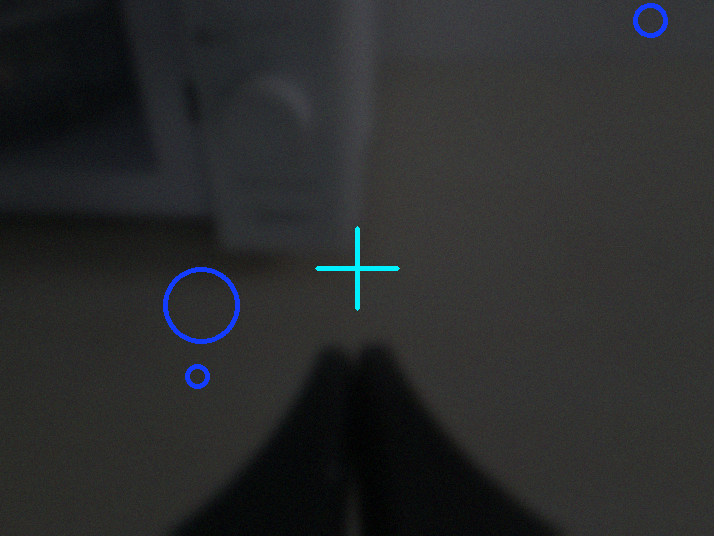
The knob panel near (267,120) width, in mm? 45 millimetres
